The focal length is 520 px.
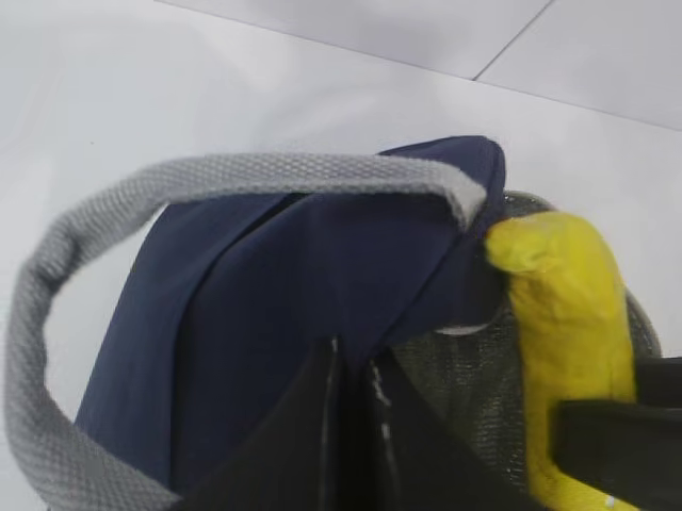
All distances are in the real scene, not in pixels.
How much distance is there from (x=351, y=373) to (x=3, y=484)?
0.831 ft

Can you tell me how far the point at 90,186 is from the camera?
34.4 cm

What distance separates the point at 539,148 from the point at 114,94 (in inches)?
15.49

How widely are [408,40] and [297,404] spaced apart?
0.442m

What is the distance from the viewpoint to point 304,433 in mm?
79

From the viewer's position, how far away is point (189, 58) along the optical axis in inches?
16.47

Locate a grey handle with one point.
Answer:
(161, 186)

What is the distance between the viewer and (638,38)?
47.0 cm

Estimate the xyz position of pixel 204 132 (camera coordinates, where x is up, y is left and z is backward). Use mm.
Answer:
(80, 103, -397)

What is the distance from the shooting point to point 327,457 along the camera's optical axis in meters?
0.073

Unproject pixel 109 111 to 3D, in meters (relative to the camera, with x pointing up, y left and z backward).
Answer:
(0.090, 0.164, -0.374)

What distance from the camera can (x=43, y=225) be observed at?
0.323m

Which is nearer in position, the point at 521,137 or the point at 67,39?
the point at 67,39

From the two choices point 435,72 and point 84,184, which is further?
point 435,72

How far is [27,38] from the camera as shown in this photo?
36.9 cm

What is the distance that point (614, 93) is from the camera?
0.550 meters

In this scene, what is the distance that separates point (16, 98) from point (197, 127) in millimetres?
117

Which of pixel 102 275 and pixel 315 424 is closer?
pixel 315 424
